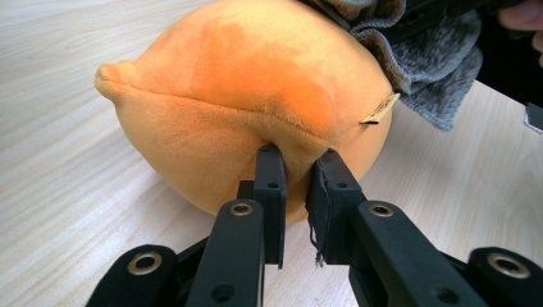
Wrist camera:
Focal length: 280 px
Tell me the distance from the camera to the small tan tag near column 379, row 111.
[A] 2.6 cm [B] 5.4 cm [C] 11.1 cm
C
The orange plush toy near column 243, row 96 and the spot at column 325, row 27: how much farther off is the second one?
2.6 cm
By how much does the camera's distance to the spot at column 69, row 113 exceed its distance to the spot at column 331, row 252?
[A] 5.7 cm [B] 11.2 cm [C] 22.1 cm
B
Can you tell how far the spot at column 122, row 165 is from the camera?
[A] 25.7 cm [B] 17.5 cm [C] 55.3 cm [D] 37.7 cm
B
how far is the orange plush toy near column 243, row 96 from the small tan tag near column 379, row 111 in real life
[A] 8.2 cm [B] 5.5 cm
B
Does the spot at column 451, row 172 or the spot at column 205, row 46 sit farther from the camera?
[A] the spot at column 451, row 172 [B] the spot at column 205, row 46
A
